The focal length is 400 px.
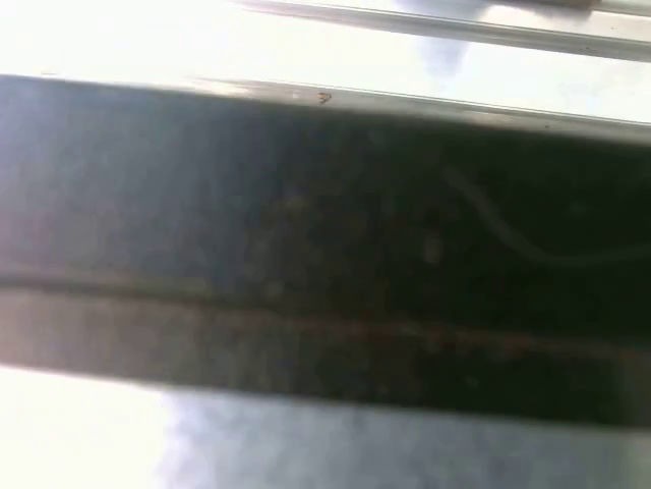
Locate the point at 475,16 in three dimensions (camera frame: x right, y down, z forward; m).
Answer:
(0.075, -0.116, 0.199)

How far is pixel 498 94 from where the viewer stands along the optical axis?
19.8 centimetres

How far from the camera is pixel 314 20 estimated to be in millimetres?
198

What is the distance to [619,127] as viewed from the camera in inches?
7.67

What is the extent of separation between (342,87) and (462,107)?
6.0cm

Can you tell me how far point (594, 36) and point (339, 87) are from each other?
5.16 inches

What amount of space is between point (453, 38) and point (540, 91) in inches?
2.00

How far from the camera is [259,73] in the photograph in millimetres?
196

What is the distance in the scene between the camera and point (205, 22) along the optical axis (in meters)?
0.197

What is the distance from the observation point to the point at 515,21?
0.199m

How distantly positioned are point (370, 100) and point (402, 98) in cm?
1.6

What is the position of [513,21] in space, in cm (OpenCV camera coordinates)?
(9.4, -11.4, 19.9)

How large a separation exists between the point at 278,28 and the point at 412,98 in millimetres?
75

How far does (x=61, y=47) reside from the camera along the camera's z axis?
0.637 feet

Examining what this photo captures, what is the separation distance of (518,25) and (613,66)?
5.2 cm

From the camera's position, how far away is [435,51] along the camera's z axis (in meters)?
0.199

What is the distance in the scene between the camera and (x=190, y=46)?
0.196 m

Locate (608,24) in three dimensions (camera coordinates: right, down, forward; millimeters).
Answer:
(142, -112, 200)
